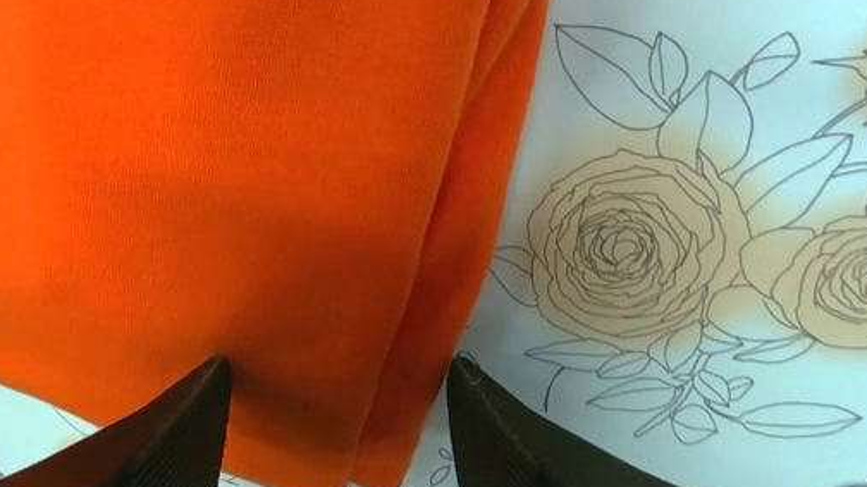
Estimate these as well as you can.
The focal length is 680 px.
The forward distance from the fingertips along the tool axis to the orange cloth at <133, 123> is 2.1 centimeters.
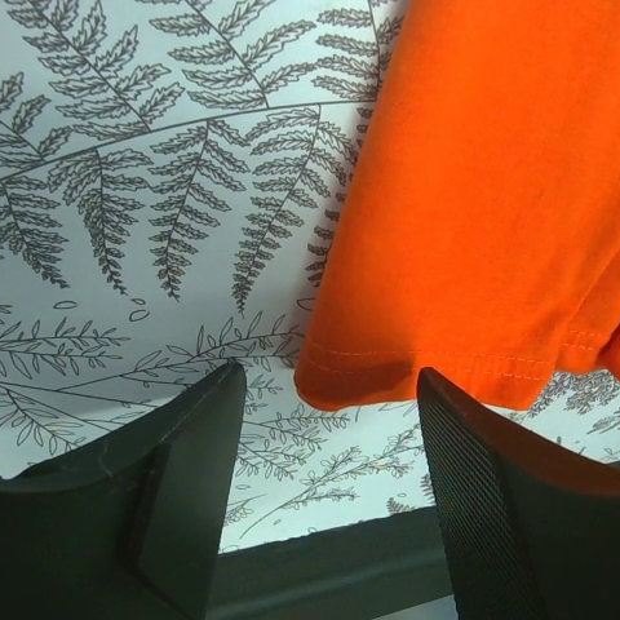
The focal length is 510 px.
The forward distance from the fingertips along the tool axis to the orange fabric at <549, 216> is 3.2 centimeters.
